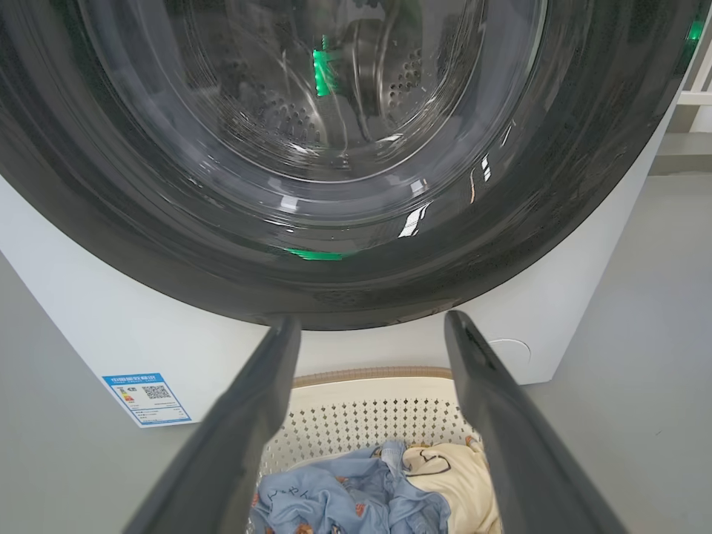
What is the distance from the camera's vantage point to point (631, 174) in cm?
31.3

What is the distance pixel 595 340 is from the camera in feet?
1.963

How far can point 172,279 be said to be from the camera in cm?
31.9

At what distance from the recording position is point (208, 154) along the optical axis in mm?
307

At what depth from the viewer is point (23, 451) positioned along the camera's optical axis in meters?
0.506

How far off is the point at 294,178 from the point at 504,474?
0.986 feet

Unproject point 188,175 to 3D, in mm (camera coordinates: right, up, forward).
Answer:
(-134, 73, 301)

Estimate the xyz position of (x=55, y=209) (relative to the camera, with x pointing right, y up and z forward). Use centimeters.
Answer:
(-22.0, 4.2, 27.7)

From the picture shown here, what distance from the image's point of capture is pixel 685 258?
77.2 centimetres

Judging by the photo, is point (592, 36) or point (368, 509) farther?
point (368, 509)

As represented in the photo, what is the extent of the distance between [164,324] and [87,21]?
0.862 ft

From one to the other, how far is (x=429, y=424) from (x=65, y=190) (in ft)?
1.402

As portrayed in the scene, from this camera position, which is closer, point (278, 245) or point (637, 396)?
point (278, 245)

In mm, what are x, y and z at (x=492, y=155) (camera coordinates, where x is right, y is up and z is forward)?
(110, 89, 285)

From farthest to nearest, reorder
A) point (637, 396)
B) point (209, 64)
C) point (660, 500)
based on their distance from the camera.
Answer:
point (637, 396), point (660, 500), point (209, 64)

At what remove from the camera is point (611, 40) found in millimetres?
215

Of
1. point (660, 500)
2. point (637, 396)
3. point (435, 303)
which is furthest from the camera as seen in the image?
point (637, 396)

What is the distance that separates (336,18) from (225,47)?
0.086 meters

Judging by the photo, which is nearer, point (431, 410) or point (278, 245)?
point (278, 245)

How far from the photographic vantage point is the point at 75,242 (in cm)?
29.3

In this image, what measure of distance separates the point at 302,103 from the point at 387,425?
14.60 inches

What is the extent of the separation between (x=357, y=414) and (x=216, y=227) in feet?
0.889

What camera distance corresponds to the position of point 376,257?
0.320 meters
